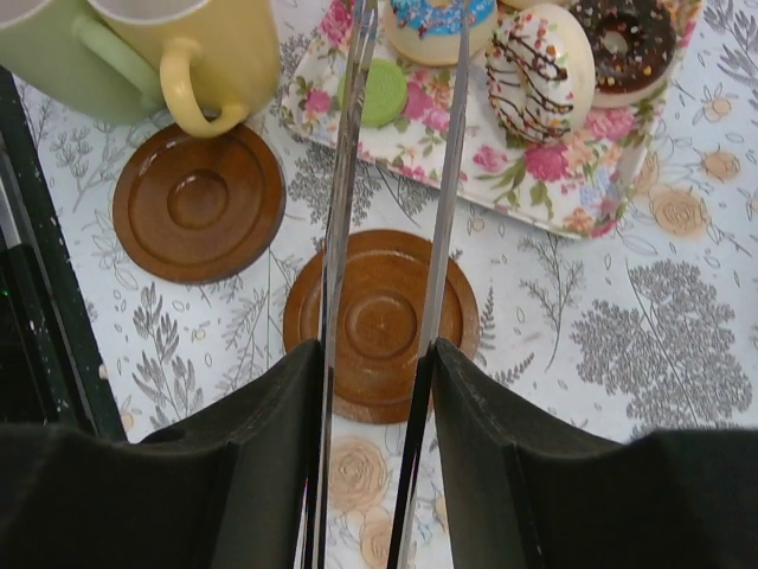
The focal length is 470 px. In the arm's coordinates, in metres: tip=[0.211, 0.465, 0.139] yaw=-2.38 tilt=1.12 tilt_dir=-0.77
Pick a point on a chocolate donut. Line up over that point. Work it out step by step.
Chocolate donut: at (643, 24)
Going straight down, the gripper lands at: (396, 374)
Offset right in the picture ≈ 0.142 m
Offset up in the picture ≈ 0.189 m
Picture right, in the arm's axes = (cos(yaw), sin(yaw)) = (cos(-2.38), sin(-2.38)) = (-0.724, -0.690)
Picture up, in the arm's axes = (-sin(yaw), cos(yaw)) = (0.690, -0.724)
Move = offset right × picture right + offset up × picture up = 0.142 × (-0.724, -0.690) + 0.189 × (0.690, -0.724) = (0.028, -0.235) m
New position = tip + move = (0.211, 0.465) + (0.028, -0.235) = (0.239, 0.230) m
Distance to move = √(0.028² + (-0.235)²) = 0.237 m
Lined up before the move (within 0.02 m)? 0.237 ≥ 0.02, so no
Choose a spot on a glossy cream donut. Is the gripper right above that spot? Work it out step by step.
Glossy cream donut: at (422, 29)
Going straight down, the gripper lands at: (396, 374)
Offset right in the picture ≈ 0.019 m
Offset up in the picture ≈ 0.195 m
Picture right, in the arm's axes = (cos(yaw), sin(yaw)) = (cos(-2.38), sin(-2.38)) = (-0.724, -0.690)
Picture up, in the arm's axes = (-sin(yaw), cos(yaw)) = (0.690, -0.724)
Move = offset right × picture right + offset up × picture up = 0.019 × (-0.724, -0.690) + 0.195 × (0.690, -0.724) = (0.121, -0.154) m
New position = tip + move = (0.211, 0.465) + (0.121, -0.154) = (0.332, 0.311) m
Distance to move = √(0.121² + (-0.154)²) = 0.196 m
Lined up (within 0.02 m)? 0.196 ≥ 0.02, so no
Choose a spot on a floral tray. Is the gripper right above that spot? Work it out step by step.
Floral tray: at (570, 186)
Going straight down, the gripper lands at: (396, 374)
Offset right in the picture ≈ 0.103 m
Offset up in the picture ≈ 0.108 m
Picture right, in the arm's axes = (cos(yaw), sin(yaw)) = (cos(-2.38), sin(-2.38)) = (-0.724, -0.690)
Picture up, in the arm's axes = (-sin(yaw), cos(yaw)) = (0.690, -0.724)
Move = offset right × picture right + offset up × picture up = 0.103 × (-0.724, -0.690) + 0.108 × (0.690, -0.724) = (0.000, -0.149) m
New position = tip + move = (0.211, 0.465) + (0.000, -0.149) = (0.211, 0.316) m
Distance to move = √(0.000² + (-0.149)²) = 0.149 m
Lined up (within 0.02 m)? 0.149 ≥ 0.02, so no
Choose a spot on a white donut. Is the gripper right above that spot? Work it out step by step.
White donut: at (540, 85)
Going straight down, the gripper lands at: (396, 374)
Offset right in the picture ≈ 0.075 m
Offset up in the picture ≈ 0.135 m
Picture right, in the arm's axes = (cos(yaw), sin(yaw)) = (cos(-2.38), sin(-2.38)) = (-0.724, -0.690)
Picture up, in the arm's axes = (-sin(yaw), cos(yaw)) = (0.690, -0.724)
Move = offset right × picture right + offset up × picture up = 0.075 × (-0.724, -0.690) + 0.135 × (0.690, -0.724) = (0.039, -0.149) m
New position = tip + move = (0.211, 0.465) + (0.039, -0.149) = (0.250, 0.316) m
Distance to move = √(0.039² + (-0.149)²) = 0.154 m
Lined up (within 0.02 m)? 0.154 ≥ 0.02, so no
